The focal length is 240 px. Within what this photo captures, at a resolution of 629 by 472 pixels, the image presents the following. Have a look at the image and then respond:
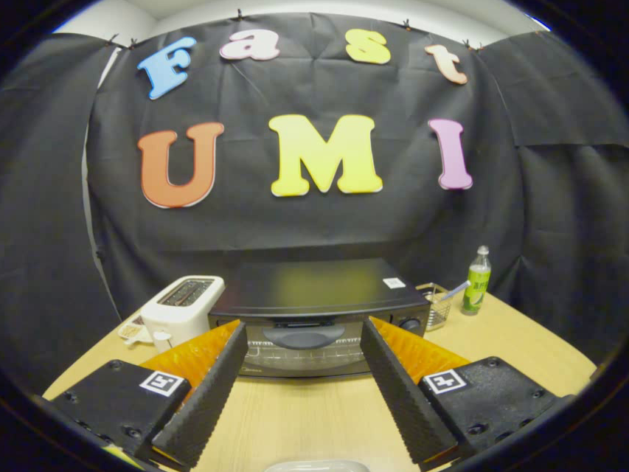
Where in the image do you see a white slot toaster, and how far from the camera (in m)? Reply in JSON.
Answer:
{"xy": [181, 307], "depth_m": 0.348}

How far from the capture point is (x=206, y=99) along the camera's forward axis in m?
0.650

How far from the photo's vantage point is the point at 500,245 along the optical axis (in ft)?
2.577

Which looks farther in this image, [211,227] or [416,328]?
[211,227]

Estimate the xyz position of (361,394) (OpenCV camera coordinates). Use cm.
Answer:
(8.3, 30.4, 31.7)

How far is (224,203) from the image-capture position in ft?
2.226

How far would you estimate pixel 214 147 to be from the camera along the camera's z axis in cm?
66.7

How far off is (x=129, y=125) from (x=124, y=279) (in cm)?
65.9

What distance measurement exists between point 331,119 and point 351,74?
0.265 m

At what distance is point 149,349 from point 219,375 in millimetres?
520

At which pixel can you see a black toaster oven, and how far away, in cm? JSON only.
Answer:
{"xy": [310, 297], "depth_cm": 34.5}

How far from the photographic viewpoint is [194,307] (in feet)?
1.157

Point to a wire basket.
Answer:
(438,305)

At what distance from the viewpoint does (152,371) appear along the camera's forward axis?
6.4 cm

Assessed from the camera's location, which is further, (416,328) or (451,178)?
(451,178)

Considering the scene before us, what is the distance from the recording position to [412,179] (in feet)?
2.379

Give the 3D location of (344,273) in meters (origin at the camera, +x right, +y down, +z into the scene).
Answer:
(0.056, 0.078, 0.438)

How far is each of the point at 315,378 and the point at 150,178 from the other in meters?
0.792

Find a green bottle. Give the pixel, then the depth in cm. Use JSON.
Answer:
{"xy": [478, 281], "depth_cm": 48.3}

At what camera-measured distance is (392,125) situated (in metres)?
0.735

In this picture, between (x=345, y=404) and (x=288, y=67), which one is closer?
(x=345, y=404)
